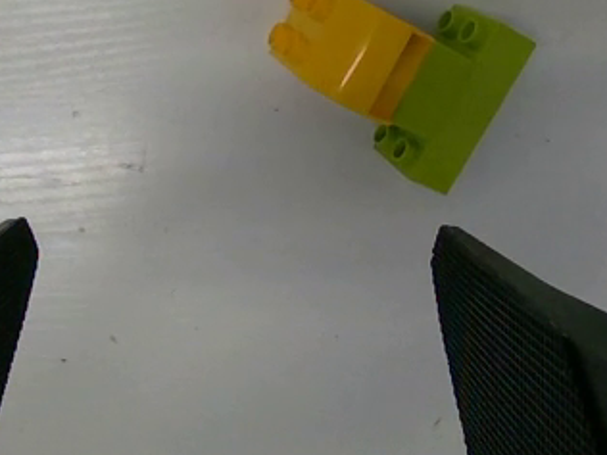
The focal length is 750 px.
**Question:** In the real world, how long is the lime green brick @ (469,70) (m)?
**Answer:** 0.062 m

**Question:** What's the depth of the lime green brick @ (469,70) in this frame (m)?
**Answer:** 0.259 m

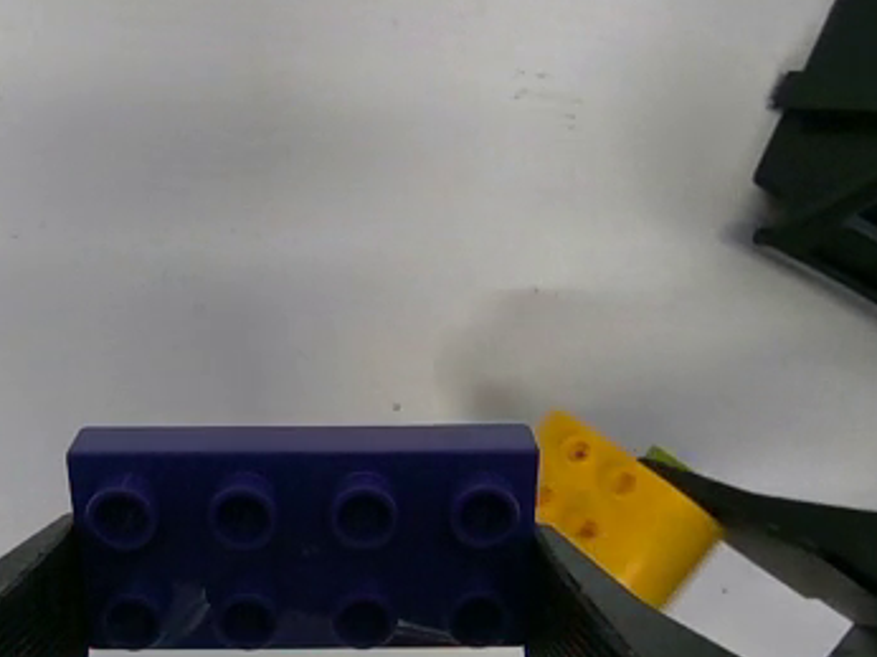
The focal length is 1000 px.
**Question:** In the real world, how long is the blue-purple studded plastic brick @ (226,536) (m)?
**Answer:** 0.060 m

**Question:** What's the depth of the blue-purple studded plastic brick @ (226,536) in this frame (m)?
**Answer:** 0.128 m

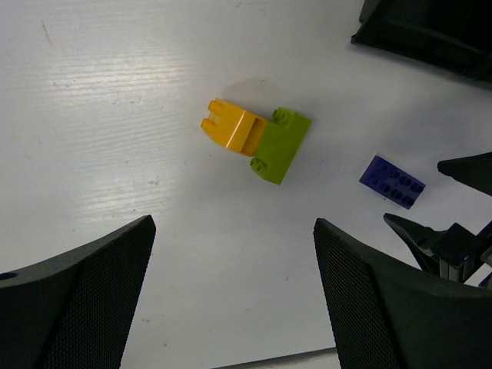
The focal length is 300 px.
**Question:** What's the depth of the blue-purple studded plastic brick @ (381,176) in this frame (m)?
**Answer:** 0.305 m

